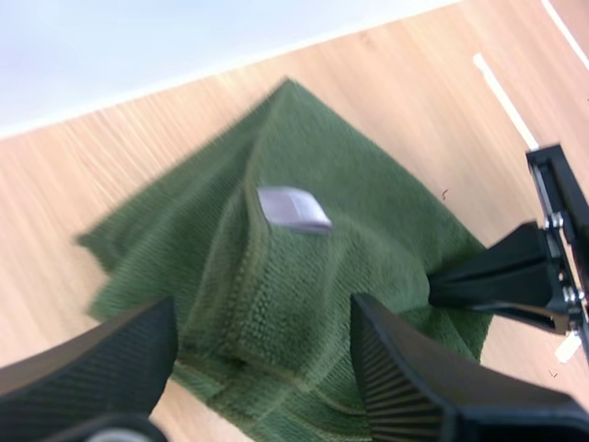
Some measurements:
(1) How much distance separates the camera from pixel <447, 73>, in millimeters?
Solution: Approximately 309 mm.
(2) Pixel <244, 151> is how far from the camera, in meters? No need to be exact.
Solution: I'd estimate 0.21 m.
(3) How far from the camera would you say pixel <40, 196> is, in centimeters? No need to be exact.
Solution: I'd estimate 18 cm.
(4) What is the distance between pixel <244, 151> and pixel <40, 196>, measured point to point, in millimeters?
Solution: roughly 107 mm
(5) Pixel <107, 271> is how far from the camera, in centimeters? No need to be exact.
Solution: I'd say 18 cm.
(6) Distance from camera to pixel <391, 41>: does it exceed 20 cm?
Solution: yep
